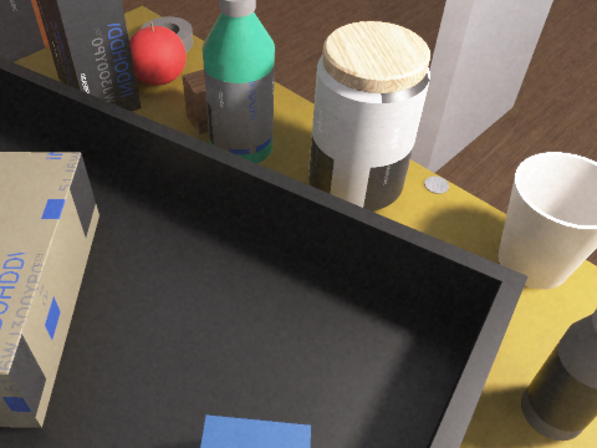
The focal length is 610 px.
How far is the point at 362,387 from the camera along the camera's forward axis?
16.99 inches

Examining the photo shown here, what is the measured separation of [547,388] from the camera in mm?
394

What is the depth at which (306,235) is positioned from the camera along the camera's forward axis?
485mm

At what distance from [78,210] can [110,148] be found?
96 millimetres

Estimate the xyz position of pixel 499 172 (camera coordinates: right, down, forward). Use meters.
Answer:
(0.626, -0.161, 1.936)

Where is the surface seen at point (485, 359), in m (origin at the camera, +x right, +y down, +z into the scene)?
(0.112, 0.081, 0.370)

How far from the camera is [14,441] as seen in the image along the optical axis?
39.1 cm

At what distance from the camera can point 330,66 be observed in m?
0.46

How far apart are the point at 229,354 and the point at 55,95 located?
28.7cm

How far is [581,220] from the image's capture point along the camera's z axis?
0.50 meters

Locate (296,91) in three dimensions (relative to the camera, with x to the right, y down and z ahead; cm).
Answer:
(-0.8, -47.7, 218.5)

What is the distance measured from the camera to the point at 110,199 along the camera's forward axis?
54.5 centimetres

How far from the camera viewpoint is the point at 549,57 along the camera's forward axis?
7.856 ft

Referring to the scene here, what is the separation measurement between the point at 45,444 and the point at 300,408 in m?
0.17

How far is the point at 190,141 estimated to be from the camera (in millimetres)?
494
